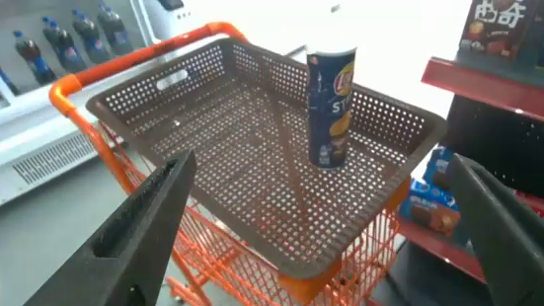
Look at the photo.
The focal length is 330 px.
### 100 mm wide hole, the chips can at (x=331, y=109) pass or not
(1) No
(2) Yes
2

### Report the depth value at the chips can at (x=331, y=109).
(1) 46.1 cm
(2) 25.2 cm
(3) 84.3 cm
1

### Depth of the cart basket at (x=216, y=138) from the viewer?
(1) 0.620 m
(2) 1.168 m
1

